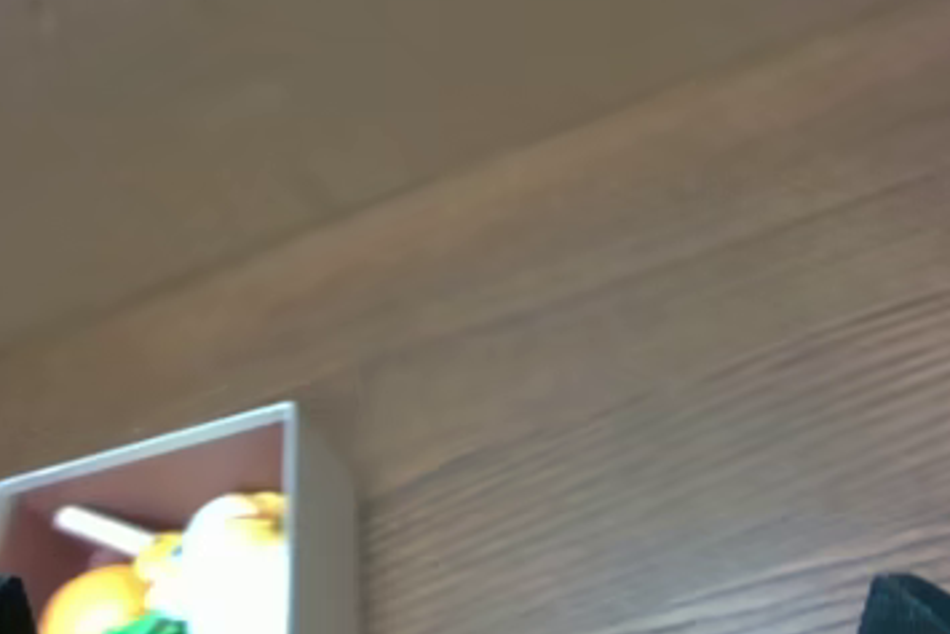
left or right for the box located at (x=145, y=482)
The answer is left.
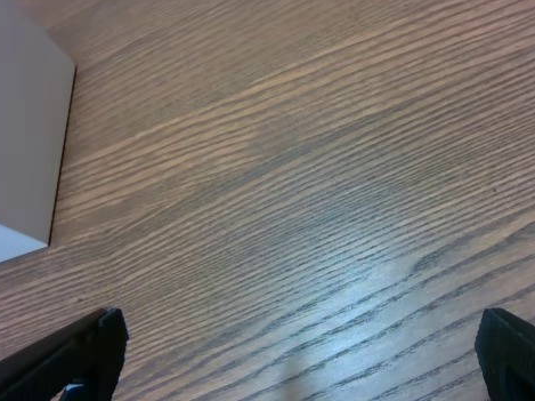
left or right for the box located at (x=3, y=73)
The answer is left.
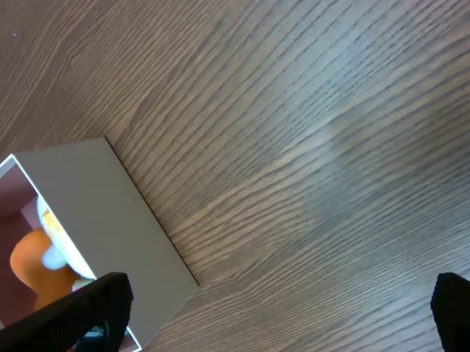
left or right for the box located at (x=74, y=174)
The answer is left.
